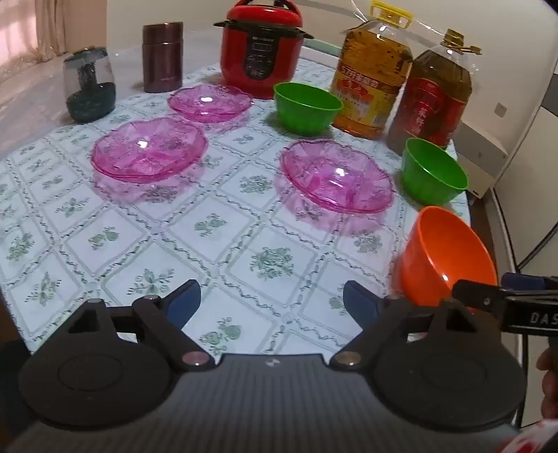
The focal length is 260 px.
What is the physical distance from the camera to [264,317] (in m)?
0.240

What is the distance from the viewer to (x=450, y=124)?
0.456m

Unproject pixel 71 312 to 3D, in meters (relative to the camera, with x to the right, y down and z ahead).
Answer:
(-0.198, 0.090, 0.188)

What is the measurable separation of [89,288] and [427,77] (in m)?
0.666

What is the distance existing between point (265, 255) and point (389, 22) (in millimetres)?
578

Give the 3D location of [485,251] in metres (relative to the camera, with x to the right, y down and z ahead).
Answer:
(0.295, 0.042, 0.269)

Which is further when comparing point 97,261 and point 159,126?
point 159,126

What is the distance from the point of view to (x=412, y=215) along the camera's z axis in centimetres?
40.0

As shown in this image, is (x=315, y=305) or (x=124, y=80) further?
(x=124, y=80)

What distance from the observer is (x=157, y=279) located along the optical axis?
0.798ft

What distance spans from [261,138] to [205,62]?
55.7cm

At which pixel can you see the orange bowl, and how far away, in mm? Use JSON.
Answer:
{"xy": [446, 254], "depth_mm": 315}

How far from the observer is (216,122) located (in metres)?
0.477

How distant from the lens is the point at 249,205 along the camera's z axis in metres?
0.343

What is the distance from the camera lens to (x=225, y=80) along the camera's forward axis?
674 millimetres

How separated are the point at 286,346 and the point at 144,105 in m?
0.575

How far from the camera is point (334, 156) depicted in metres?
0.441
